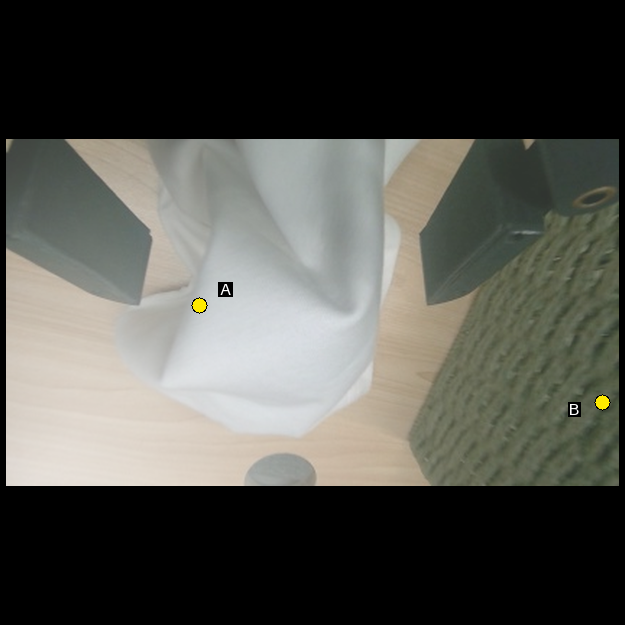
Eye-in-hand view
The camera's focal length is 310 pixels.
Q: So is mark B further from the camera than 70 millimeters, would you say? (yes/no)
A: Yes.
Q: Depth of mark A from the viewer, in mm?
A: 94
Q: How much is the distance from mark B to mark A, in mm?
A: 146
